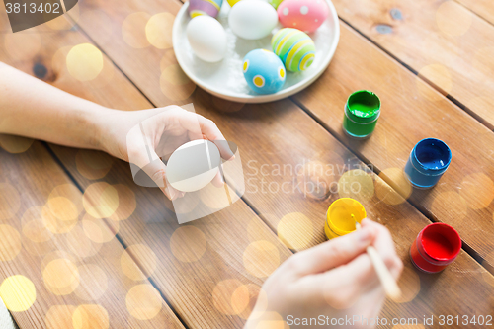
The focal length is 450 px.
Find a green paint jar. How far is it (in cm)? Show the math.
Position in the image: (361, 114)
Edge pixels: (354, 137), (368, 90)
Size in the image = sqrt((368 - 354)**2 + (137 - 90)**2) = 49 px
True size ~ 4.7 cm
Depth = focal length * true size / size in the image = 450 * 4.7 / 49 = 43.2 cm
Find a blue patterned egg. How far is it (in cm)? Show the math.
Position in the image: (264, 71)
Edge pixels: (249, 52), (278, 90)
Size in the image = sqrt((278 - 249)**2 + (90 - 52)**2) = 48 px
True size ~ 4.6 cm
Depth = focal length * true size / size in the image = 450 * 4.6 / 48 = 43.1 cm
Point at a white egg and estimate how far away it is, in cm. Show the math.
Position in the image: (193, 165)
Edge pixels: (170, 184), (216, 147)
Size in the image = sqrt((216 - 170)**2 + (184 - 147)**2) = 59 px
True size ~ 5.1 cm
Depth = focal length * true size / size in the image = 450 * 5.1 / 59 = 38.9 cm
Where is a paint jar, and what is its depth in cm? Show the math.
Position in the image: (428, 162)
Edge pixels: (413, 185), (441, 140)
Size in the image = sqrt((441 - 413)**2 + (185 - 140)**2) = 53 px
True size ~ 4.7 cm
Depth = focal length * true size / size in the image = 450 * 4.7 / 53 = 39.9 cm
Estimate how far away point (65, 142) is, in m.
0.449
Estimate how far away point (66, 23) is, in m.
0.521
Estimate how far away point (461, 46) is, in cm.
47.4
